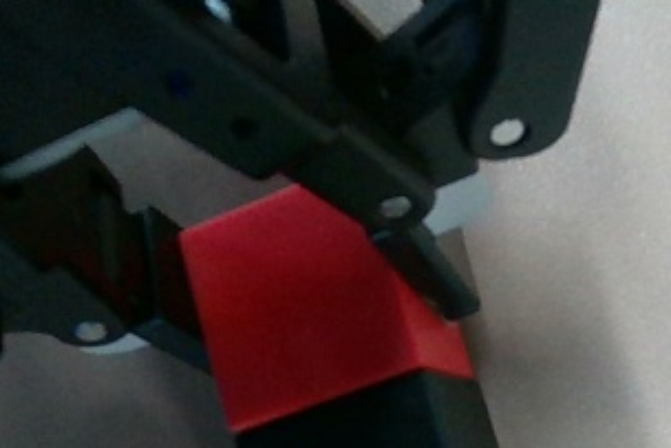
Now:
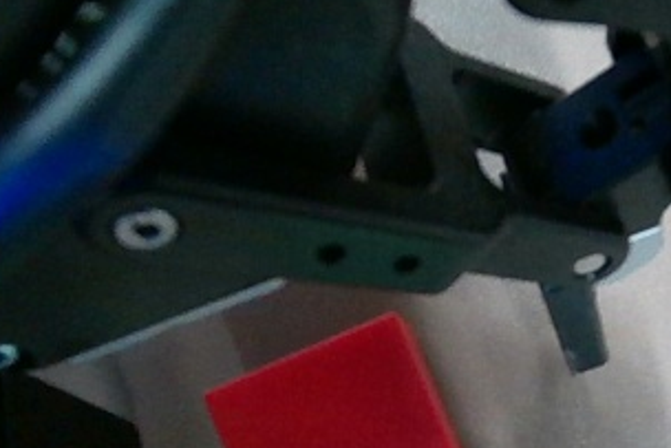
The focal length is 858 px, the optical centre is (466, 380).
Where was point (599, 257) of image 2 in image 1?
moved
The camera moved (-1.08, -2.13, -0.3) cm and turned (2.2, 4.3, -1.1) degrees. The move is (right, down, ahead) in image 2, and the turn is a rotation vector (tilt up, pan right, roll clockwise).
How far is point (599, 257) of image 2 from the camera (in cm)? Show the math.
Match in image 1: it moved, so can't triangulate
Estimated depth ≈ 12.2 cm
